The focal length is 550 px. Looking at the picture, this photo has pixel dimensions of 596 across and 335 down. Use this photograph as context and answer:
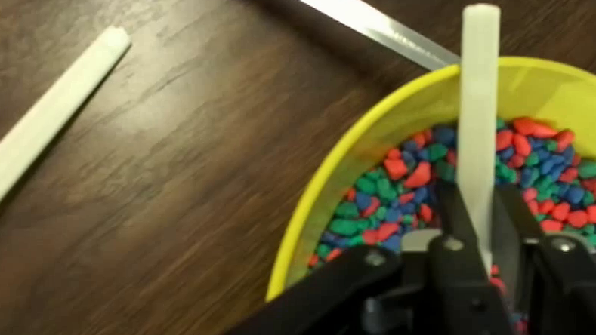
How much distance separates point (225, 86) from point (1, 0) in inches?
2.91

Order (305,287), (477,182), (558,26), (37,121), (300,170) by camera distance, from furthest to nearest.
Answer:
(558,26) > (300,170) > (37,121) > (477,182) > (305,287)

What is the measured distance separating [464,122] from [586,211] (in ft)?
0.244

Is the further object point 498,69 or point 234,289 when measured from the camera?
point 234,289

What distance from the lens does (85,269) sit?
0.182 m

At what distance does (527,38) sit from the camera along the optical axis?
9.84 inches

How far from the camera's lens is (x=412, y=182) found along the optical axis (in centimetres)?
18.8

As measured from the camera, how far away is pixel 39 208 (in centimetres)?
18.3

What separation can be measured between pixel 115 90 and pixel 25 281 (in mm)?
66

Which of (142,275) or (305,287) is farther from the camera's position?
(142,275)

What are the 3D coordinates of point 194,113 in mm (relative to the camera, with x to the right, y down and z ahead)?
(-36, -19, 201)

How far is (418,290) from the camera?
0.389 feet

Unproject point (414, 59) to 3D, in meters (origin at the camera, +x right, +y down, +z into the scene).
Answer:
(0.044, -0.040, 0.204)

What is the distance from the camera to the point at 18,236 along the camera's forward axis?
180 millimetres

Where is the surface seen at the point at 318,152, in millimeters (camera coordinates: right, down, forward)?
(8, -6, 211)

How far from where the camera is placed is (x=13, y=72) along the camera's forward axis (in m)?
0.189

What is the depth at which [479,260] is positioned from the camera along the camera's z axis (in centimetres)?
11.7

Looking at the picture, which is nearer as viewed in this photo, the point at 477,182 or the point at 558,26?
the point at 477,182

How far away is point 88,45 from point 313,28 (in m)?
0.081

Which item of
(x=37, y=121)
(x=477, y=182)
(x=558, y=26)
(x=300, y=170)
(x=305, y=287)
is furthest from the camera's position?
(x=558, y=26)

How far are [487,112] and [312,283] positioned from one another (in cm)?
8.0

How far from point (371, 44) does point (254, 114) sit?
59 millimetres

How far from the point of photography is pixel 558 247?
0.392 feet
